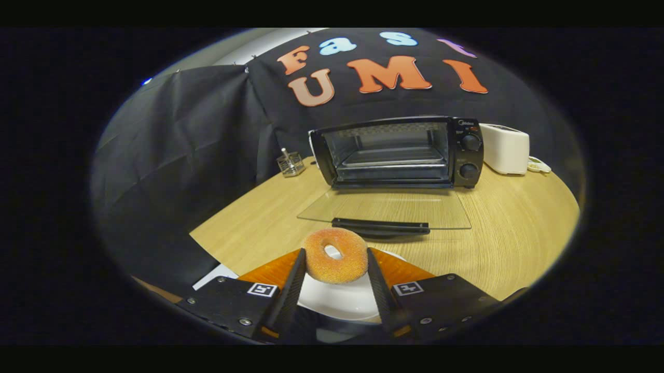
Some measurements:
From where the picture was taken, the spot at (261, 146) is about 40.6 inches away.
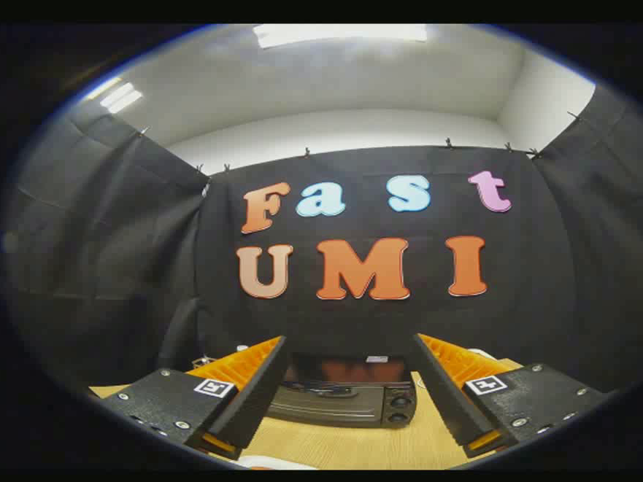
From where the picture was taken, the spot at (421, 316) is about 29.4 inches away.
